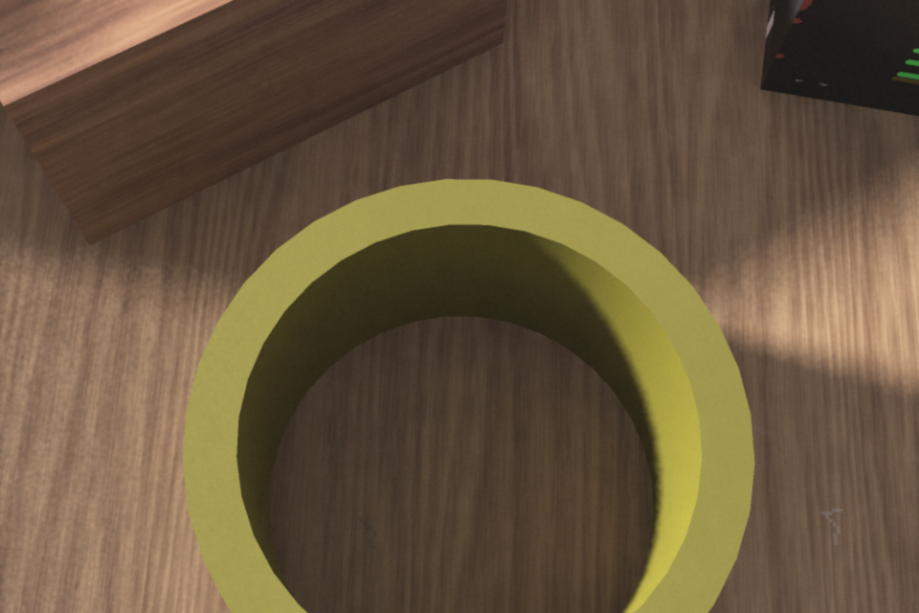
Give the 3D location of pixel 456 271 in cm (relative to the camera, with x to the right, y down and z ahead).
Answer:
(-0.1, -0.7, 24.9)

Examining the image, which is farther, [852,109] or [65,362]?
[852,109]

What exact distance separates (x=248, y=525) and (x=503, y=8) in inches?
5.09

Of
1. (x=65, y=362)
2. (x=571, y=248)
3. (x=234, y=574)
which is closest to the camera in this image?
(x=234, y=574)

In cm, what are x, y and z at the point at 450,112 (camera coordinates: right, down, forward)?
(-0.2, -4.3, 29.0)

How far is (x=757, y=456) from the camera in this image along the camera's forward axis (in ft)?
0.870

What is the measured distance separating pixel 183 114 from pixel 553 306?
80 millimetres

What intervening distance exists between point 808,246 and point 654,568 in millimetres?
84

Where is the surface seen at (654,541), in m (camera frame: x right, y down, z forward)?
(0.037, 0.045, 0.253)

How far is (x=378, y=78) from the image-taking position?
279mm

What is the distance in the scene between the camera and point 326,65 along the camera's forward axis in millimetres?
264

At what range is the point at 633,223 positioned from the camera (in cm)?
28.2

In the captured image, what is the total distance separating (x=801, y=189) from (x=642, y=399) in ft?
0.218

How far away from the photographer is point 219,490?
0.694 ft

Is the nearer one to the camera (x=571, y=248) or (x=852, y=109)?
(x=571, y=248)

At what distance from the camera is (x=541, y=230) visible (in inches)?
8.99

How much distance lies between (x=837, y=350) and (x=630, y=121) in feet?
0.218

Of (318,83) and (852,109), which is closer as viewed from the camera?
(318,83)

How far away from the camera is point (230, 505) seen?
0.211m

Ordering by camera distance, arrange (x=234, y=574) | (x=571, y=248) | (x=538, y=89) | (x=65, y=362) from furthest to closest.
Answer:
1. (x=538, y=89)
2. (x=65, y=362)
3. (x=571, y=248)
4. (x=234, y=574)

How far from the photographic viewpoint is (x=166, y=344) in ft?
0.885

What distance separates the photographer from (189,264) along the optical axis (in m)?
0.276

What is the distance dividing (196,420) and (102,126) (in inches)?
2.42
